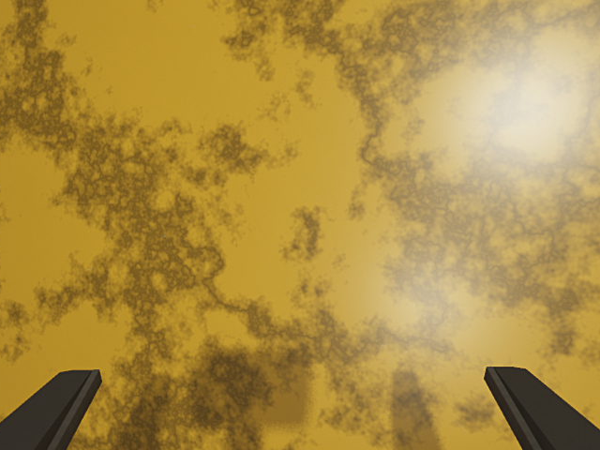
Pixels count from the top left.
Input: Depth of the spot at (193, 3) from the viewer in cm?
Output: 24.9
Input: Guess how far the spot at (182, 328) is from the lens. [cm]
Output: 25.1
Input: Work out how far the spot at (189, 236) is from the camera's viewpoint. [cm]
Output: 25.0
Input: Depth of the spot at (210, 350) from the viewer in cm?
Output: 24.7
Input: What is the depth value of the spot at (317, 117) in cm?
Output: 23.1
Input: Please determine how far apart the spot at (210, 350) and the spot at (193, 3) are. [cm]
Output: 19.7
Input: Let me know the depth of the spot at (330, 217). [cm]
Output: 23.0
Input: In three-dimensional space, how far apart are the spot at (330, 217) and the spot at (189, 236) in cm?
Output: 8.2
